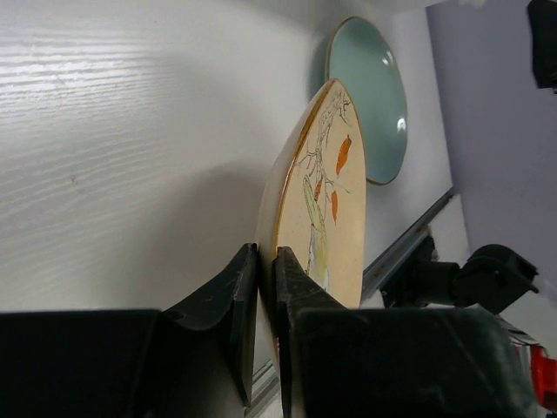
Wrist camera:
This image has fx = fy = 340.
**Question:** Ranking the spot at (111, 96) and the spot at (476, 21) by distance from the camera, which comes out farther?
**Answer:** the spot at (476, 21)

**Question:** Who's farther from the camera here, the spot at (62, 154) or the spot at (291, 115)?
**Answer:** the spot at (291, 115)

**Question:** What's the depth of the spot at (177, 90) in this frame? In cm, please.
**Answer:** 23.5 centimetres

**Question:** distance camera the spot at (269, 91)
In cm, please.
**Answer:** 30.4 centimetres

